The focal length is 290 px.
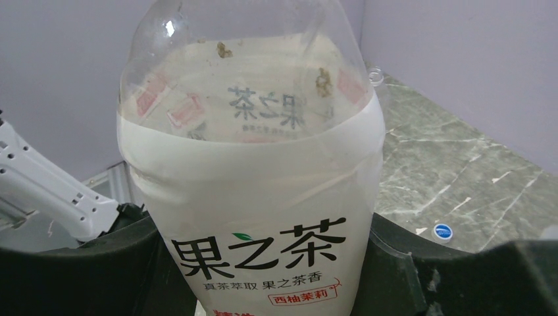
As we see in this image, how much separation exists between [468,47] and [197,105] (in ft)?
2.28

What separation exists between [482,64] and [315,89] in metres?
0.67

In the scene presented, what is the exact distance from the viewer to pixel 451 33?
609 millimetres

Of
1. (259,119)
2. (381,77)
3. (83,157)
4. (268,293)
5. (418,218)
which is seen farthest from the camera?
(381,77)

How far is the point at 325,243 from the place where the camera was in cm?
7.4

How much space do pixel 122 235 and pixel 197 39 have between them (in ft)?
0.19

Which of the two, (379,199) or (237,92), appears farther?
(379,199)

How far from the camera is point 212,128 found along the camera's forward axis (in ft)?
0.20

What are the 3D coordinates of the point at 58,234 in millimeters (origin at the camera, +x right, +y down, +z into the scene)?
(-494, 171, 619)

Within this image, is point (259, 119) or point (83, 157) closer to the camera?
point (259, 119)

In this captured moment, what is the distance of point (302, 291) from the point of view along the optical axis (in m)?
0.08

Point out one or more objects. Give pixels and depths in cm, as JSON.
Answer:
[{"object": "white-labelled bottle", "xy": [253, 197], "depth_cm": 6.5}]

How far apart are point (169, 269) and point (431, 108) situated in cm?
75.7

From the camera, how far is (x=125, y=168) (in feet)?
2.38

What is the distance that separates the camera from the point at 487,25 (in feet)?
1.76

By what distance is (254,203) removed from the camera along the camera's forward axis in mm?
66

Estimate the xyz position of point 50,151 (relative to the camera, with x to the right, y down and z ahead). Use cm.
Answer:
(-52.7, -1.1, 63.8)

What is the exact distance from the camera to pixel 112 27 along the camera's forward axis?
551mm
